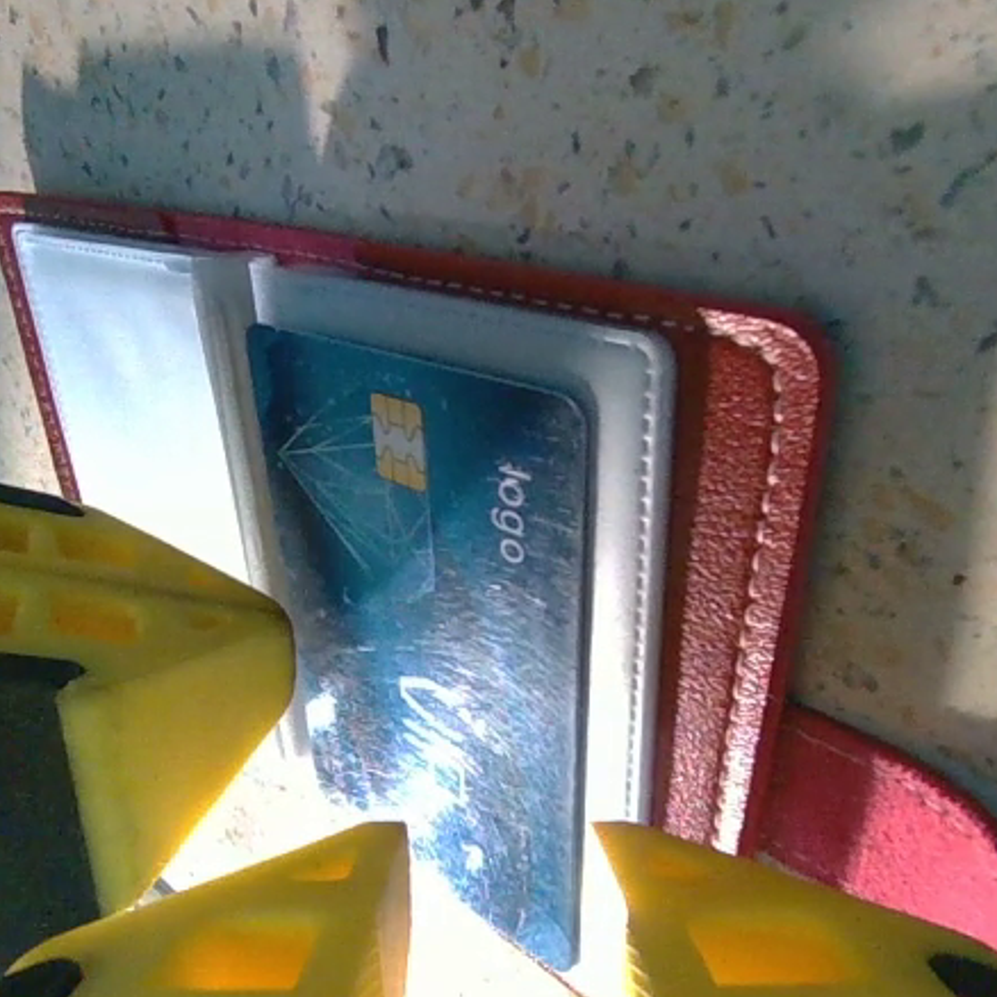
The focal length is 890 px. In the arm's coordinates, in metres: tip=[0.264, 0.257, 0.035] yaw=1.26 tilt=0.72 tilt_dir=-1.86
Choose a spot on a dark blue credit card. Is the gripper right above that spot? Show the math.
Dark blue credit card: pixel (426, 481)
Going straight down, the gripper lands at: (592, 780)
Offset right in the picture ~ -0.024 m
Offset up in the picture ~ 0.031 m
Picture right, in the arm's axes = (cos(yaw), sin(yaw)) = (cos(1.26), sin(1.26)) = (0.306, 0.952)
Picture up, in the arm's axes = (-sin(yaw), cos(yaw)) = (-0.952, 0.306)
Move = offset right * picture right + offset up * picture up = -0.024 * (0.306, 0.952) + 0.031 * (-0.952, 0.306) = (-0.037, -0.013) m
Goal = tip + move = (0.264, 0.257) + (-0.037, -0.013) = (0.227, 0.244) m
Length of the move = sqrt((-0.037)**2 + (-0.013)**2) = 0.039 m
Lined up (within 0.02 m)? 0.039 >= 0.02, so no
